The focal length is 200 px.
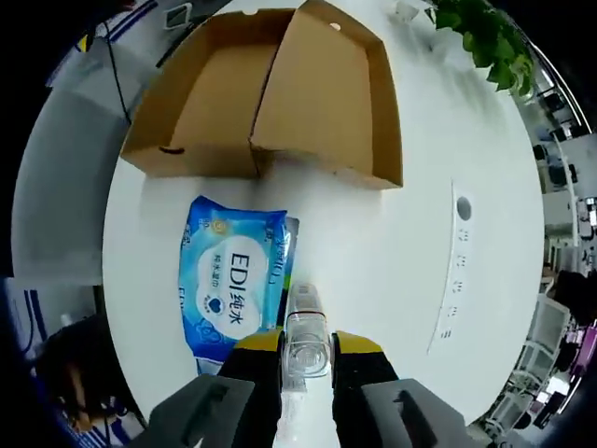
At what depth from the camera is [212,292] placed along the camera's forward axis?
7.13 inches

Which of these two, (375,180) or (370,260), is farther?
(370,260)

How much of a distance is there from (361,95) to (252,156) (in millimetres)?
179

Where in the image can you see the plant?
(484, 38)

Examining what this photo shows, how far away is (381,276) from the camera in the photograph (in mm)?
234

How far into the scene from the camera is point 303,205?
22.6cm

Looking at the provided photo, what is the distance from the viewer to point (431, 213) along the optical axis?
0.795ft

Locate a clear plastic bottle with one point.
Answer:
(304, 315)

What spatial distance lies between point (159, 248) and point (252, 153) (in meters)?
0.181

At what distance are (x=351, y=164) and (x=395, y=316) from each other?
20.3 cm

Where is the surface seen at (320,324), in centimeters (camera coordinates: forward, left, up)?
(11.7, -0.8, -5.3)

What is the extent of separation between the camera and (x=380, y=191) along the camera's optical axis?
9.23 inches

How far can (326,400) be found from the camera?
22.8cm

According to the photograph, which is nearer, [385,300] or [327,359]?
[327,359]

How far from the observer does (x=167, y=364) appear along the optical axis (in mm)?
205

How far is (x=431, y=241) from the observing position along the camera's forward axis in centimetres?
24.2

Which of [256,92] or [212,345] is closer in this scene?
[212,345]

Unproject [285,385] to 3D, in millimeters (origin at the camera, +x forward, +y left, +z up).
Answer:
(168, 23, -154)

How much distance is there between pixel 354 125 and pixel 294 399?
0.318 metres
